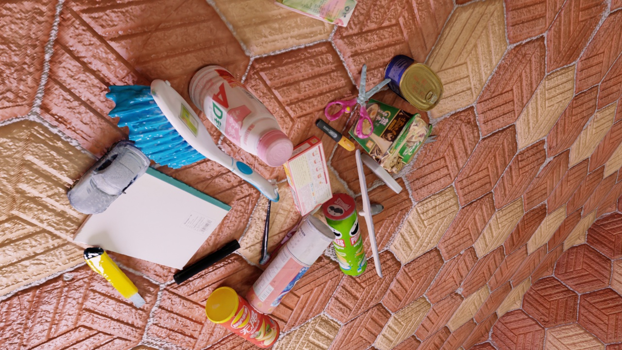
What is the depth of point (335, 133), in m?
0.834
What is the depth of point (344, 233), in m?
0.967
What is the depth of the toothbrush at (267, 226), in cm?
86.4
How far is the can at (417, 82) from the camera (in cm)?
86.2
